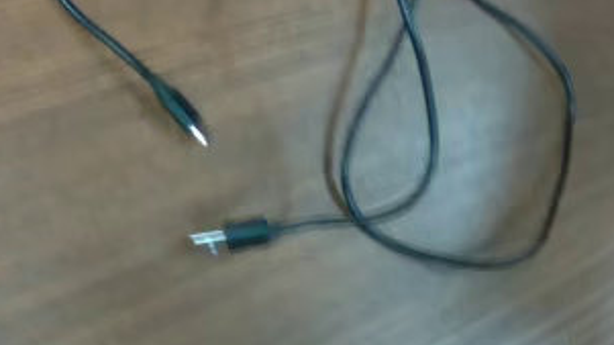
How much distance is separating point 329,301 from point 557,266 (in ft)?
0.43

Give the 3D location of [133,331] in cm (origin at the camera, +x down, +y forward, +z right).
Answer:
(5.9, 24.1, -6.4)

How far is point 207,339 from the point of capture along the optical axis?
25.2cm

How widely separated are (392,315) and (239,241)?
0.08 metres

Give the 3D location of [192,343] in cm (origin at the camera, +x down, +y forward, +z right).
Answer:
(6.6, 25.0, -4.4)

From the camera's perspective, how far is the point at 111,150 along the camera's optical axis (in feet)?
0.81

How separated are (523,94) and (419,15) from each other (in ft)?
0.23

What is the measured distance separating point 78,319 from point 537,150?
232 mm

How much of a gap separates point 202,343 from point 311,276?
0.05 metres

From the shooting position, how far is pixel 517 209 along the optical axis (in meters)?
0.33

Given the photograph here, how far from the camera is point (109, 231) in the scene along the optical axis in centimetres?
24.2

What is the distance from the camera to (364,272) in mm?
285

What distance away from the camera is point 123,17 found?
0.839 ft

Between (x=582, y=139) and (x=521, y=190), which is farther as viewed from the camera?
(x=582, y=139)

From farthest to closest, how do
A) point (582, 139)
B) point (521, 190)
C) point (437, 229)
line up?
point (582, 139) > point (521, 190) > point (437, 229)

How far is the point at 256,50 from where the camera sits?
0.909ft

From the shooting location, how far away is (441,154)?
31.1cm

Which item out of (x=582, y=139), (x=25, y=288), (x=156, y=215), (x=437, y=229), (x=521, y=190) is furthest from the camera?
(x=582, y=139)

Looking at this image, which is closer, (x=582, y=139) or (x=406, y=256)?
(x=406, y=256)

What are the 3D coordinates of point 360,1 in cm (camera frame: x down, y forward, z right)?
(-7.6, 30.2, 2.4)

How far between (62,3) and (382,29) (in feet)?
0.45

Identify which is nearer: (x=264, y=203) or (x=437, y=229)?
(x=264, y=203)

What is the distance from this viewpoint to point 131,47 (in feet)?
0.84
